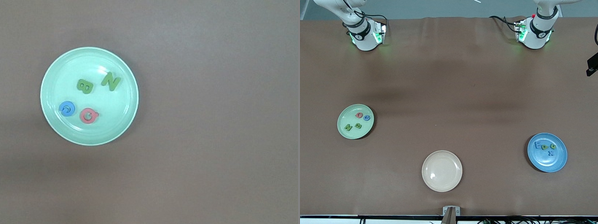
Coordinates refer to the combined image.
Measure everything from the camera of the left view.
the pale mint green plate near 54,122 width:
20 centimetres
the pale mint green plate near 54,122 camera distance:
59 centimetres
